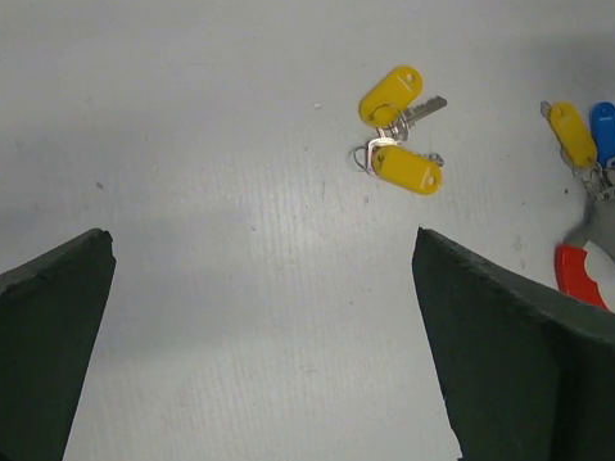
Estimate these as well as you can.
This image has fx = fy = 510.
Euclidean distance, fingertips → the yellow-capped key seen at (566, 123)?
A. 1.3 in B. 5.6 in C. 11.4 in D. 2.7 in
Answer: C
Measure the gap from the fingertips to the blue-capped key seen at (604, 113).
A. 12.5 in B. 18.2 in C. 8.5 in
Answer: A
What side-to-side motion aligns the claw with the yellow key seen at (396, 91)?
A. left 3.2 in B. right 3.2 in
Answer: B
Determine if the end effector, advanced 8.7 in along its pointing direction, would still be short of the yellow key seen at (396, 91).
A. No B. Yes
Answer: A
